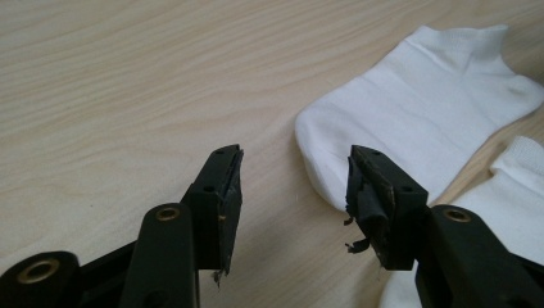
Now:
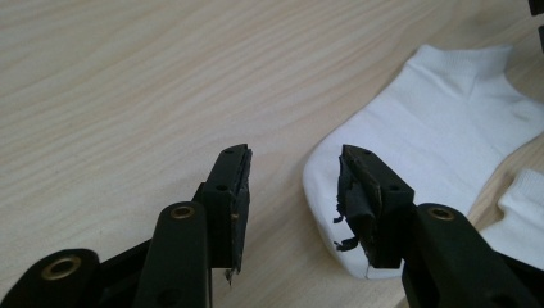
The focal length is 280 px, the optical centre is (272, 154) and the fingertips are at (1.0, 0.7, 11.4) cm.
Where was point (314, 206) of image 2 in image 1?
[306, 153]
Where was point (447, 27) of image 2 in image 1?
[445, 16]
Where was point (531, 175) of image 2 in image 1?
[524, 141]
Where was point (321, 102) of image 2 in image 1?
[320, 67]
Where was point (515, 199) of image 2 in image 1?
[507, 164]
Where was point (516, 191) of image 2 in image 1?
[508, 157]
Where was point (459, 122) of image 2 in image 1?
[454, 93]
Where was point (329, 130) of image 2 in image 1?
[326, 90]
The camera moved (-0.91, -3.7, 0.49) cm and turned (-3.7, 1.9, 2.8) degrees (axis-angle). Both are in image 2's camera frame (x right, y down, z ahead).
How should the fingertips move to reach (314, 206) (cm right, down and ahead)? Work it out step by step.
Same point in image 1: (306, 153)
Lens distortion: small
Without the rotation = (306, 153) rotated by (3.7, -1.9, -2.8) degrees = (296, 133)
Shift in y = 133 - 206 = -73 px
Pixels from centre = 133 - 154 = -21 px
Depth = (focal length * move down - pixels from centre * move ahead) / shift = (280 * (-3.7) - (-21) * 0.49) / (-73) = (-1036 - (-10.29)) / (-73) = -1025.71 / (-73) = 14.1 cm
Right of the camera = (x - centre x) * depth / focal length = (314 - 272) * 14.1 / 280 = 2.1 cm
Down from the camera = (y - centre y) * depth / focal length = (206 - 154) * 14.1 / 280 = 2.6 cm
From the fingertips = (right, down, depth) - fingertips = (2.1, 2.6, 14.1) - (1.0, 0.7, 11.4) = (1.1, 1.9, 2.7) cm
If I closed now, would that point be between the fingertips? no
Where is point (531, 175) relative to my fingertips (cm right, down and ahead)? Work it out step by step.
Same point in image 1: (524, 141)
Lens distortion: small
Without the rotation = (524, 141) rotated by (3.7, -1.9, -2.8) degrees = (508, 112)
Shift in y = 112 - 175 = -63 px
Pixels from centre = 112 - 154 = -42 px
Depth = (focal length * move down - pixels from centre * move ahead) / shift = (280 * (-3.7) - (-42) * 0.49) / (-63) = (-1036 - (-20.58)) / (-63) = -1015.42 / (-63) = 16.1 cm
Right of the camera: about 15.1 cm
Down from the camera: about 1.2 cm
From the fingertips = (right, down, depth) - fingertips = (15.1, 1.2, 16.1) - (1.0, 0.7, 11.4) = (14.1, 0.5, 4.7) cm
If I closed now, would that point be between the fingertips? no
